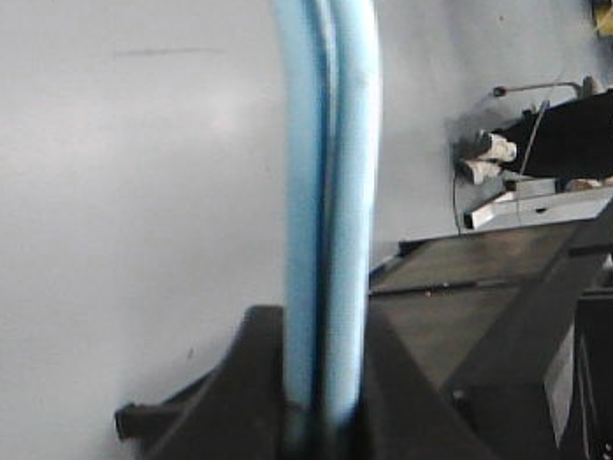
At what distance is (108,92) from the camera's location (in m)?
1.60

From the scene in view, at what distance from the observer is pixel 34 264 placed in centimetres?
139.8

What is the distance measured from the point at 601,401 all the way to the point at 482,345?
1.10 m

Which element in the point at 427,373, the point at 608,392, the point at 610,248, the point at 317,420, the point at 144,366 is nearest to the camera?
the point at 317,420

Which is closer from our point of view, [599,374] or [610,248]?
[599,374]

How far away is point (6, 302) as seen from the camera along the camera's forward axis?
1337 millimetres

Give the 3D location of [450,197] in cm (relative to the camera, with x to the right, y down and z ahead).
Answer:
(53.0, -11.9, 318.6)

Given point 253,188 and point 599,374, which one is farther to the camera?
point 253,188

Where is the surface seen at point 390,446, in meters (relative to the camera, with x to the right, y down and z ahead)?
(0.008, 0.020, 0.081)

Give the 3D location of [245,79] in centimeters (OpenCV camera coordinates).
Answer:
(-14.7, -35.6, 203.6)

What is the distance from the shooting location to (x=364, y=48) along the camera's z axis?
8.5 centimetres

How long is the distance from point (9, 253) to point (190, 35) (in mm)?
712

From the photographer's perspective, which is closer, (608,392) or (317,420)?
(317,420)

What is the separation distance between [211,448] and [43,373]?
137.9 centimetres

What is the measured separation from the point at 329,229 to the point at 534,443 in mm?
1099

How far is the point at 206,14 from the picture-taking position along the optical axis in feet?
6.34

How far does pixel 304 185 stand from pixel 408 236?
106.37 inches

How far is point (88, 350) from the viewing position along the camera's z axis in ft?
4.85

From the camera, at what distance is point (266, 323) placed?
0.345 ft

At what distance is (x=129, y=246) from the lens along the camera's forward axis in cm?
160.0

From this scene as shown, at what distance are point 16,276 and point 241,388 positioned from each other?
52.95 inches

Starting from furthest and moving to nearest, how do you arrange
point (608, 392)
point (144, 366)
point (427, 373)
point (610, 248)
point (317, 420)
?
point (610, 248)
point (144, 366)
point (427, 373)
point (608, 392)
point (317, 420)

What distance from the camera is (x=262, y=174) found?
2.05 meters
